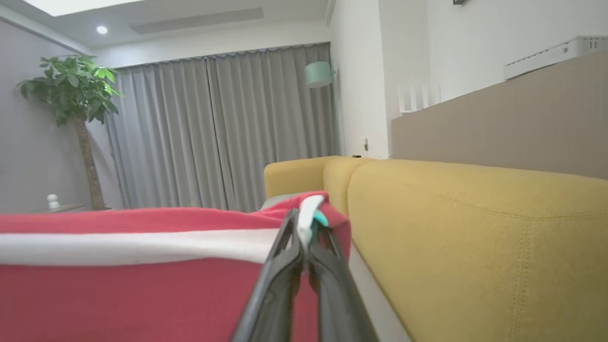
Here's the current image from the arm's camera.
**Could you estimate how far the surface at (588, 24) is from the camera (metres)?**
around 0.735 metres

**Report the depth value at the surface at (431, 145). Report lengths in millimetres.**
around 1171 millimetres

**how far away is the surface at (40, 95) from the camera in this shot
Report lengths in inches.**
around 100.9 inches

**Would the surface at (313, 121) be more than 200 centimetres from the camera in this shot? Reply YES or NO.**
YES

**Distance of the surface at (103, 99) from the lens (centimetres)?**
around 278.6 centimetres

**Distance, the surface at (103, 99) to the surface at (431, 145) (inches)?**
around 123.9 inches

